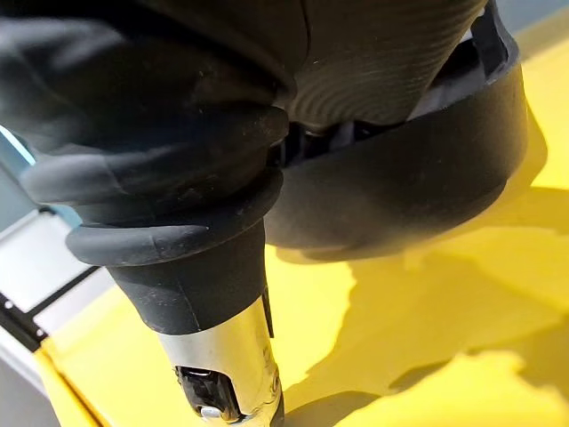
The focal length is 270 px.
1. How much farther from the viewer is the spot at pixel (438, 149) than the spot at pixel (274, 133)?
~5.0 cm
2. In this image, which is closer: the spot at pixel (188, 351) or the spot at pixel (150, 109)?
the spot at pixel (150, 109)
3. Depth estimate for the spot at pixel (233, 304), please.
~7.0 cm
4. Between the spot at pixel (445, 32) and the spot at pixel (188, 351), what's the distance?
~10.2 cm
5. What distance is the spot at pixel (244, 317) from the camera at?
~7.4 cm
6. Distance of the spot at pixel (445, 32) from the lens?
~6.2 cm
7. what's the real distance the spot at pixel (274, 133) to the spot at pixel (438, 149)
~8.4 cm
